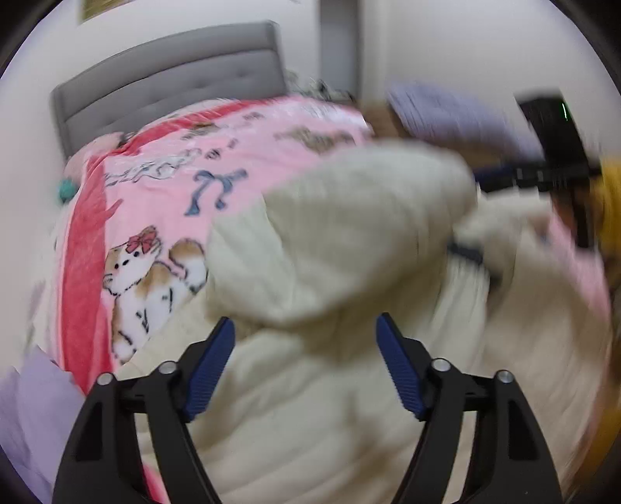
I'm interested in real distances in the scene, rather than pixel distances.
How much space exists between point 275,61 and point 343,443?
190.6 cm

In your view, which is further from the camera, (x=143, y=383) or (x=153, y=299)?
(x=153, y=299)

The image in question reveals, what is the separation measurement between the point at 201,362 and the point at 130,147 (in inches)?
45.63

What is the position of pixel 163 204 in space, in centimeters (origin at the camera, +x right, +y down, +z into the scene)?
(-29.3, -11.5, 41.8)

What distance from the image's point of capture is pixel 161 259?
30.7 centimetres

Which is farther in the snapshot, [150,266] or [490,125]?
[490,125]

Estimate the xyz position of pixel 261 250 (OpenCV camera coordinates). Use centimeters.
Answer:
(-3.7, -0.8, 19.2)

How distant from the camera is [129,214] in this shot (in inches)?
16.06

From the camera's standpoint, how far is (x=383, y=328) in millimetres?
104

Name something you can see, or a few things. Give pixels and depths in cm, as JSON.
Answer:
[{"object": "grey padded headboard", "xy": [167, 97], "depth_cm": 97.0}, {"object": "pink cartoon blanket", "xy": [175, 186], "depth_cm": 47.2}, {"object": "cream quilted jacket", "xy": [349, 240], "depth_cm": 16.6}]

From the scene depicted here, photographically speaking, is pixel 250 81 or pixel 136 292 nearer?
pixel 136 292

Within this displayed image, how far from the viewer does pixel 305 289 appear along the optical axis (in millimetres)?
175

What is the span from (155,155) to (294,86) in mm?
1487

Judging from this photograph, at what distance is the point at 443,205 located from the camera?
0.514ft

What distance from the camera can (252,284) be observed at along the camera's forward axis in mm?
179

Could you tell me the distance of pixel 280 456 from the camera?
11.7cm

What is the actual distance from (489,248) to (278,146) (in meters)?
0.55

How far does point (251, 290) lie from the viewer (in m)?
0.18
